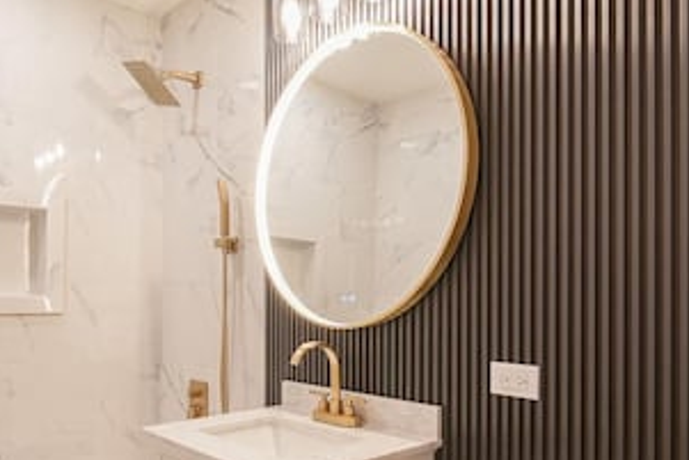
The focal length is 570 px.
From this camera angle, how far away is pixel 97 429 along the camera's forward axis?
240cm

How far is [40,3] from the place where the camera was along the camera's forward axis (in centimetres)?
246

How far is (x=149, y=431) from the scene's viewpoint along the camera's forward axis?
1.45 m

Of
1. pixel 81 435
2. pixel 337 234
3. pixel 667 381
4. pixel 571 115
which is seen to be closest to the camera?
pixel 667 381

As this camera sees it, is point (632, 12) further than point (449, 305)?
No

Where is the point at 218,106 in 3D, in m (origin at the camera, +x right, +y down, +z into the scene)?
(-0.52, -0.48, 2.38)

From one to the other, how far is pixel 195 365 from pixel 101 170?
968 millimetres

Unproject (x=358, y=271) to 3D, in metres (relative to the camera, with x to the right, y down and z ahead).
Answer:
(0.04, 0.13, 1.66)

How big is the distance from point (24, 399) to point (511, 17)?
2.23 meters

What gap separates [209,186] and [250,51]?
1.81 feet

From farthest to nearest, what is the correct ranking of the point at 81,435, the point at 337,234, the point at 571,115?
the point at 81,435
the point at 337,234
the point at 571,115

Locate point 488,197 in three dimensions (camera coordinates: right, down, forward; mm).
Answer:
(345, -65, 1407)

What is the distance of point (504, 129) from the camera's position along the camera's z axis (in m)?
1.40

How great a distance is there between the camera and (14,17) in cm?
238

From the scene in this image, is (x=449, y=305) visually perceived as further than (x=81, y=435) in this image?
No

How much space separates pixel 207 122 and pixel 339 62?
0.85 metres

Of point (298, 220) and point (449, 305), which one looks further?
point (298, 220)

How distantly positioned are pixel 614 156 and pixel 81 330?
2.18 meters

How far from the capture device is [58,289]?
2.35 m

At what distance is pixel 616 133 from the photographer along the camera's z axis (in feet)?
3.97

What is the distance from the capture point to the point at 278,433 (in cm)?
166

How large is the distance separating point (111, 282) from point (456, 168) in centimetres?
176

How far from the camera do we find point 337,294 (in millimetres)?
1723
